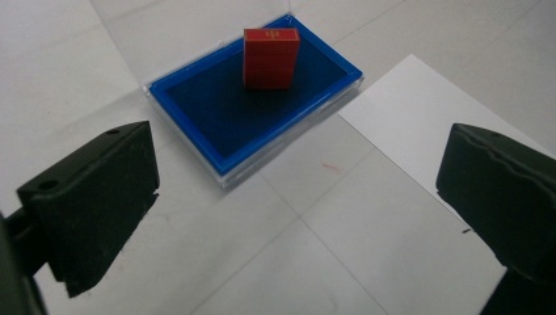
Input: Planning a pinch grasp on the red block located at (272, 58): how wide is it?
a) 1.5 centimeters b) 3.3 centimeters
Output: b
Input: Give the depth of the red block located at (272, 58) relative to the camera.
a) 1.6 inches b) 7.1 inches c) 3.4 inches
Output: b
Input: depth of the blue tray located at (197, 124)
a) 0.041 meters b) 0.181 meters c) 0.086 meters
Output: b
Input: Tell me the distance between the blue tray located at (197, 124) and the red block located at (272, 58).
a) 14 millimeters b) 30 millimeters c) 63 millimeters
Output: c
